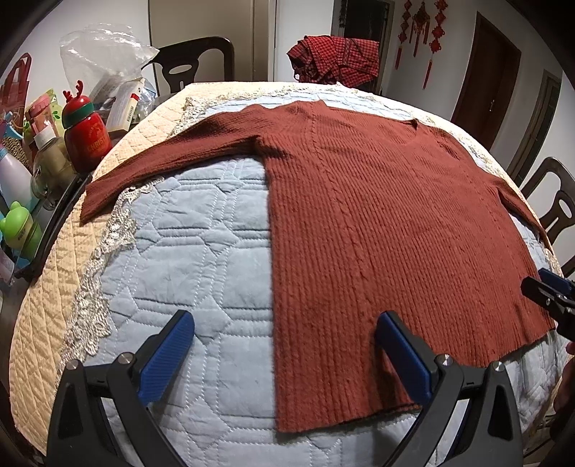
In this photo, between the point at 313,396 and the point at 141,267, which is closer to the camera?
the point at 313,396

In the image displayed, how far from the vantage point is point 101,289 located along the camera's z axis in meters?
0.116

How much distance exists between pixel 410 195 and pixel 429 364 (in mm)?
166

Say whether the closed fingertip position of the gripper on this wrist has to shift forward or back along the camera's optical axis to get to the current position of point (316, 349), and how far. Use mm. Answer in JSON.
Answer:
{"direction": "back", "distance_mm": 28}

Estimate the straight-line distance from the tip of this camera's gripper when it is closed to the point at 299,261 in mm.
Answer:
28

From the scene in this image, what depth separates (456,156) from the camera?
261 mm

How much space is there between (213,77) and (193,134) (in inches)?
26.38

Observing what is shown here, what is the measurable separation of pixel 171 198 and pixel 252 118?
0.150 meters

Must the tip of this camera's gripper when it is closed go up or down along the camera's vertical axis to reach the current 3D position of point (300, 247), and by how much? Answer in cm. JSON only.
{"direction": "up", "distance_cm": 3.4}

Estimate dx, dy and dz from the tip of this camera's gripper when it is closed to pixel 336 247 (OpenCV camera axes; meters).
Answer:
(0.034, -0.034, 0.010)

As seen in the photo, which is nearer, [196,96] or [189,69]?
[196,96]

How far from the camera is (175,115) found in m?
0.328

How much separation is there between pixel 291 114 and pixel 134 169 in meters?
0.218

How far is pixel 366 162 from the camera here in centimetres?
21.1

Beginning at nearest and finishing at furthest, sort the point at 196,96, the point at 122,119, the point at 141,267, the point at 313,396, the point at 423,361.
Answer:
the point at 423,361 < the point at 313,396 < the point at 141,267 < the point at 122,119 < the point at 196,96

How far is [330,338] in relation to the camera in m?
0.105

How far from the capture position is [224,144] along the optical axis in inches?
7.95

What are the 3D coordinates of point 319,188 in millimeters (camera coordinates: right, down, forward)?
(29, -48, 175)

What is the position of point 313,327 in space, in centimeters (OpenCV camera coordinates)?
(1.5, 4.2, 10.9)

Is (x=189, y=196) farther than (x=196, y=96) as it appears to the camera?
No

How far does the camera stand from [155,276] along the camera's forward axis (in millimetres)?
128

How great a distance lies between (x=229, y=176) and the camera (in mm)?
195

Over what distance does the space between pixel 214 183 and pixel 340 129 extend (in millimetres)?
183

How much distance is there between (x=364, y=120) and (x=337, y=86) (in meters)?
0.296

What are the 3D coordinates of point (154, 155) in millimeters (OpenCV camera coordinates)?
(-148, -104, 205)

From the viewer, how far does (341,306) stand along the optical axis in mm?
116

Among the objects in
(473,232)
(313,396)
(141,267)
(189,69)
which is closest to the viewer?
(313,396)
